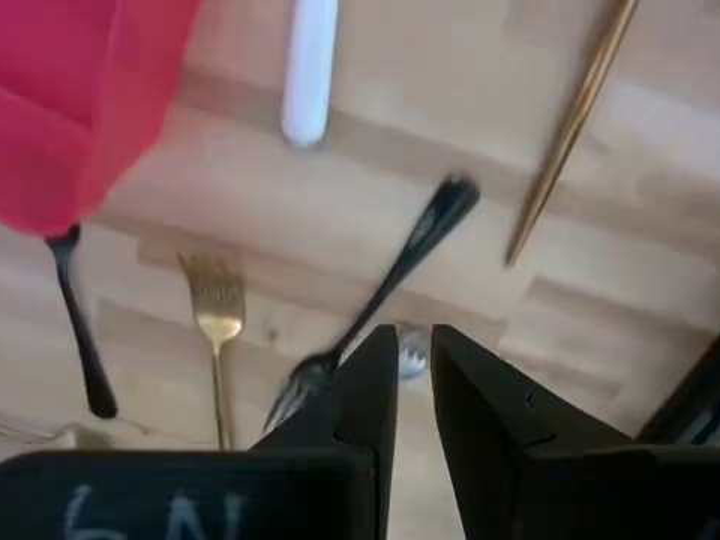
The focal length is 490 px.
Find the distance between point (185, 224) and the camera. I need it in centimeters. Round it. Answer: I'd say 24 centimeters.
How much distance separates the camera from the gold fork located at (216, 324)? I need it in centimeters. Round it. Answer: I'd estimate 26 centimeters.
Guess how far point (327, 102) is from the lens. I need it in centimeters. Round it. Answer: Roughly 20 centimeters.
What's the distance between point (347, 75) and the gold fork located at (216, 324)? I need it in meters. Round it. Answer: Just about 0.15 meters.
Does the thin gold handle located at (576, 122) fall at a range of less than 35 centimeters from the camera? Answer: yep
